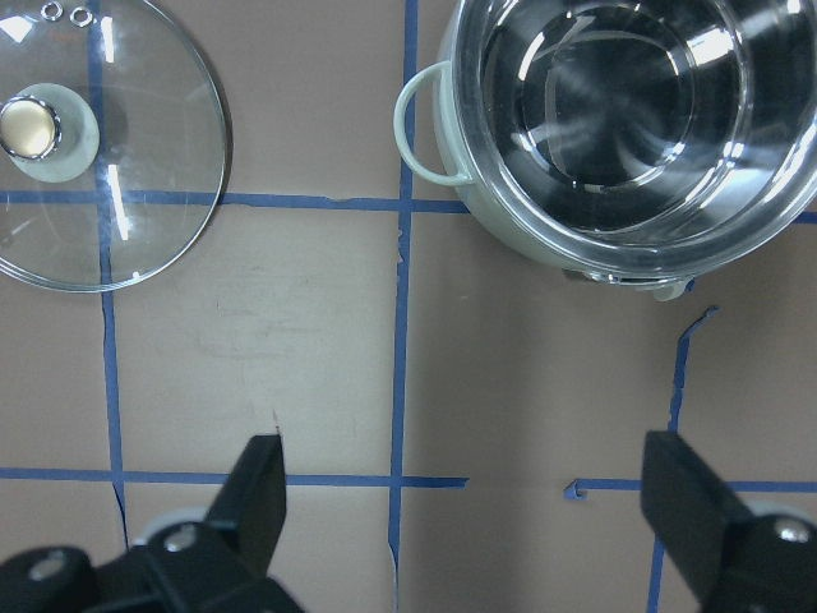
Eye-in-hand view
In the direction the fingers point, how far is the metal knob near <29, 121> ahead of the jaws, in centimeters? For the fingertips to be even with the metal knob near <29, 121>, the arm must advance 25.4cm.
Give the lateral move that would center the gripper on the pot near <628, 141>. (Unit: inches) To line the gripper up with the pot near <628, 141>, it needs to move 5.2in to the right.
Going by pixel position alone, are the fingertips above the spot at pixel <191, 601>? Yes.
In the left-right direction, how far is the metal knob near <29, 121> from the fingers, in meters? The horizontal offset in the image from the tool tip to the metal knob near <29, 121> is 0.274m to the left.
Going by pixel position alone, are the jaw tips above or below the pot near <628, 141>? In the 2D image, the jaw tips are below the pot near <628, 141>.
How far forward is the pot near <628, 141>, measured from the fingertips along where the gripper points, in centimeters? Projected onto the approach axis, the distance from the fingertips to the pot near <628, 141> comes to 29.8cm.
